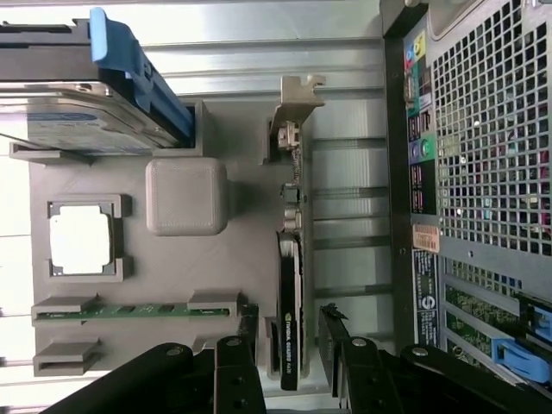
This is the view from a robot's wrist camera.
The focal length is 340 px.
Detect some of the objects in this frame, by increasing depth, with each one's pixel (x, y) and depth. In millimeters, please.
- silver hard drive: [90, 117], 150 mm
- green RAM stick: [96, 310], 247 mm

